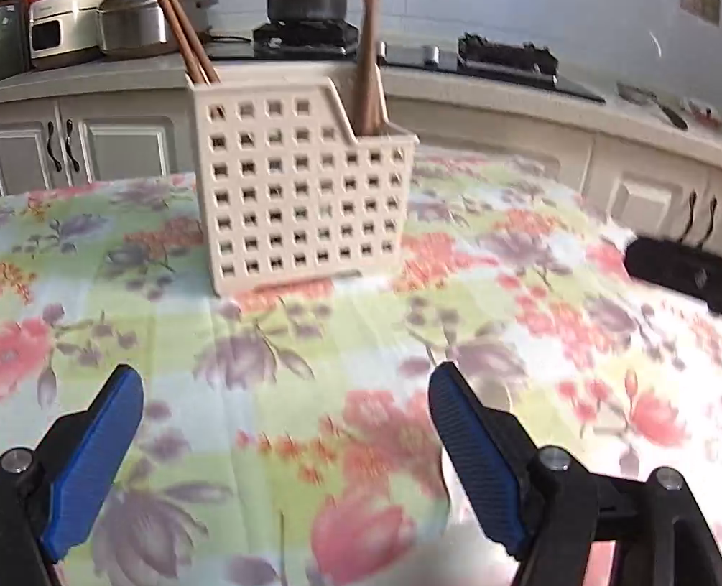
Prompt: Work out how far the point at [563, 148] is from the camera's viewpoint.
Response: about 707 millimeters

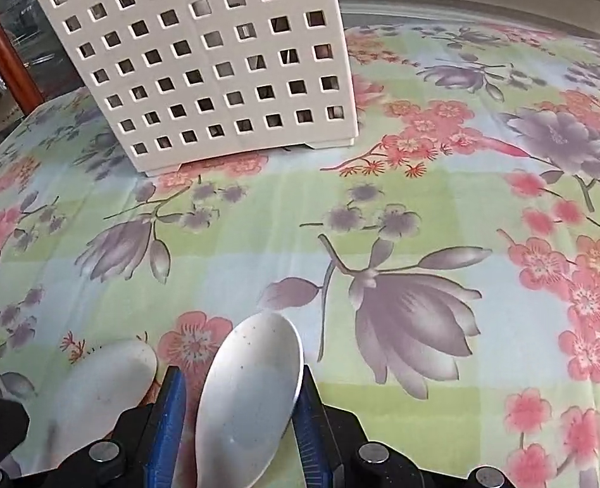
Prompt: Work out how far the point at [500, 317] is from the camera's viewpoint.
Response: about 134 millimeters

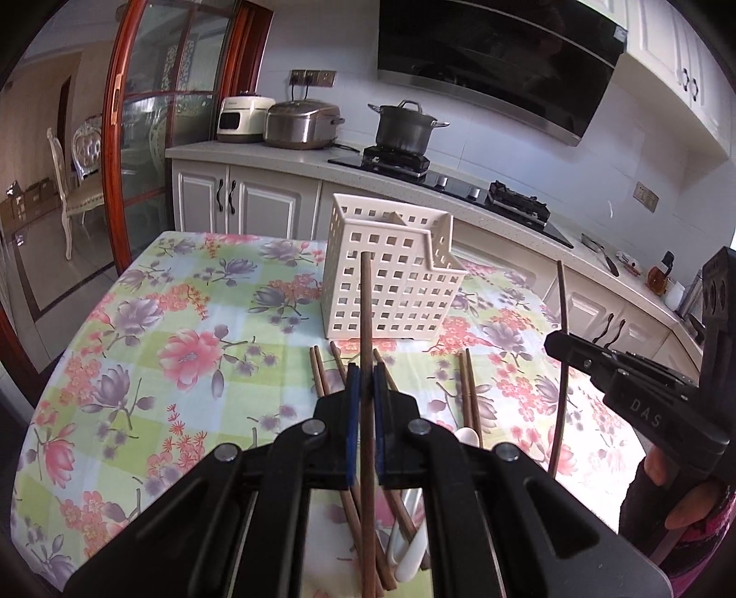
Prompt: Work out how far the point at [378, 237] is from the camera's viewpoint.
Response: about 255 millimeters

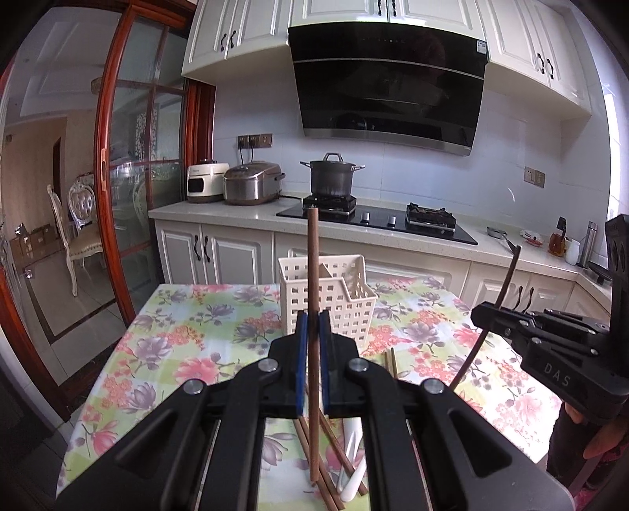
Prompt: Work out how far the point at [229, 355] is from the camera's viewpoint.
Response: about 371 millimeters

